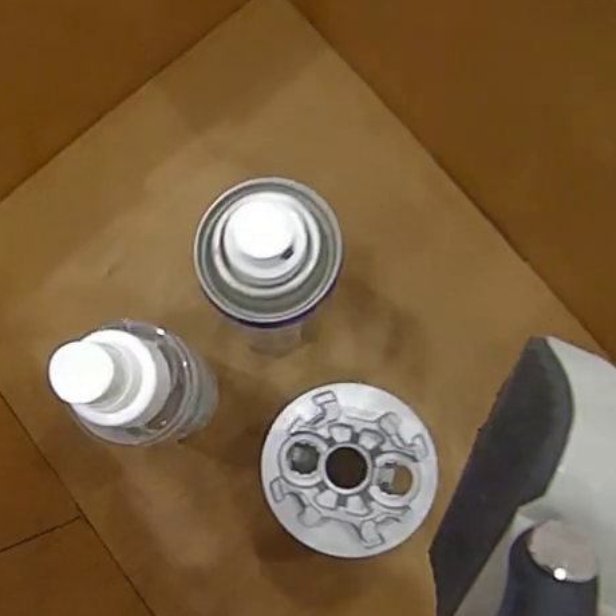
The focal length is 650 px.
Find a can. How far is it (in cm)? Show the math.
Pixel: (268, 247)
Endpoints: (228, 318), (307, 187)
Span in pixels = sqrt((307 - 228)^2 + (318 - 187)^2) = 153 px
Physical span: about 4.6 cm
Depth = focal length * physical span / span in pixels = 650 * 4.6 / 153 = 19.5 cm
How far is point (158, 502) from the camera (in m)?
0.28
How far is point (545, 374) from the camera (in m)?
0.09
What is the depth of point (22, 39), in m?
0.23
